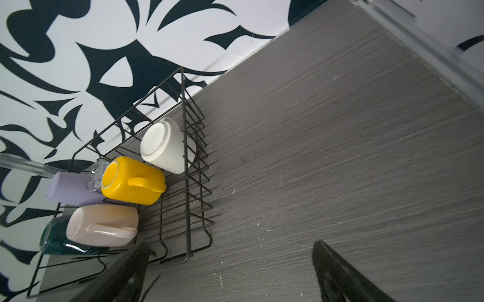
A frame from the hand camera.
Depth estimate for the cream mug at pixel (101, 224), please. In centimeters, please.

around 32.5 cm

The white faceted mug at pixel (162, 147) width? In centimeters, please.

around 8.7 cm

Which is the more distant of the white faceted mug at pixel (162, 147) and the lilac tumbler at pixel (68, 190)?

the lilac tumbler

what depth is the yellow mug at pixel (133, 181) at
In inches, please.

around 12.3 in

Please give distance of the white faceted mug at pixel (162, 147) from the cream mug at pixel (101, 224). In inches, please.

around 7.3 in

